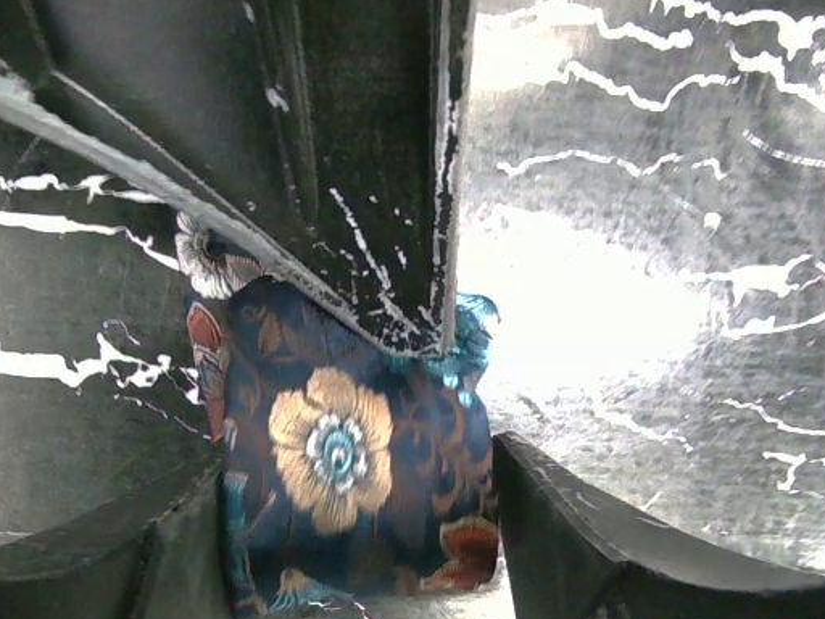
the dark blue flowered fabric necktie @ (356, 482) distance from fingertips (cm) ... 3.5
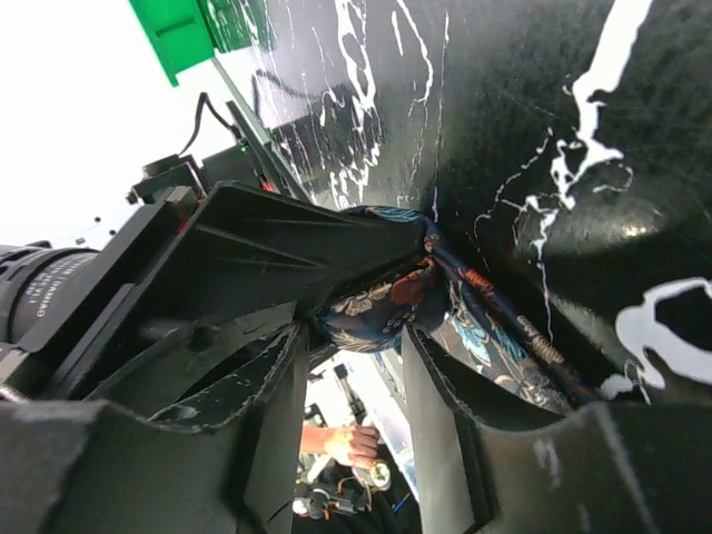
the dark blue flowered fabric necktie @ (441, 289) distance from fingertips (cm) ... 3.3
